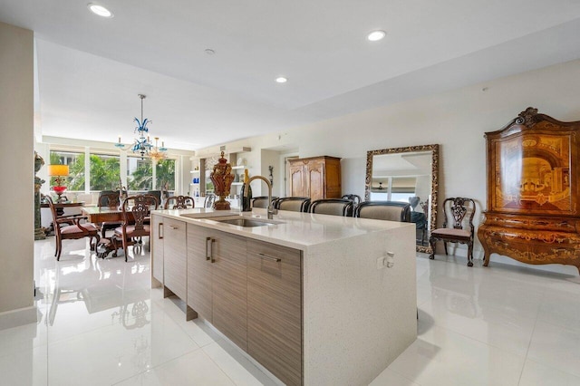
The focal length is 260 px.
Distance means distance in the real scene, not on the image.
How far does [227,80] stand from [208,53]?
2.44 feet

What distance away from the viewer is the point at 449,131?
14.0ft

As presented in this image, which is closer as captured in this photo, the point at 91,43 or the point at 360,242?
the point at 360,242

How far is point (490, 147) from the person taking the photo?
3650 mm

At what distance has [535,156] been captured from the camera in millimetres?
3316

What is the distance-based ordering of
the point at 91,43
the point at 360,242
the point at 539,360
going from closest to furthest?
1. the point at 360,242
2. the point at 539,360
3. the point at 91,43

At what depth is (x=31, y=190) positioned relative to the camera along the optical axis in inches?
90.1

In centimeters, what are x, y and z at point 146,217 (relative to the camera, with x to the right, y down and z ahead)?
(-254, 44, 464)

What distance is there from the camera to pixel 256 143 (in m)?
7.87

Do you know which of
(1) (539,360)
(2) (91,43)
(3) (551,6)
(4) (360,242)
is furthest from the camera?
(2) (91,43)

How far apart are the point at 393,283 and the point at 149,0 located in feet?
8.86

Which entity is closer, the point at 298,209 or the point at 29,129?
the point at 29,129

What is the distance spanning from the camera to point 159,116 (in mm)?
5578

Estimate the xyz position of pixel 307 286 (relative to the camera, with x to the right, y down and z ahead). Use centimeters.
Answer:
(8, 40, 112)

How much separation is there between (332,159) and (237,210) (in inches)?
129

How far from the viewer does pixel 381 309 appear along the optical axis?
153 cm

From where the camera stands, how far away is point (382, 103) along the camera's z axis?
4848 mm

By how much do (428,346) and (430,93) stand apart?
12.9ft

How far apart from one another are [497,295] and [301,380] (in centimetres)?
256

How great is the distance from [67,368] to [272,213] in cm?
167

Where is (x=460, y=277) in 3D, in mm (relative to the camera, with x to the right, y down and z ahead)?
(2096, 1040, 3217)

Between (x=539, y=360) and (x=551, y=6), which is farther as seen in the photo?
(x=551, y=6)

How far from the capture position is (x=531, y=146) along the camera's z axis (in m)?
3.34
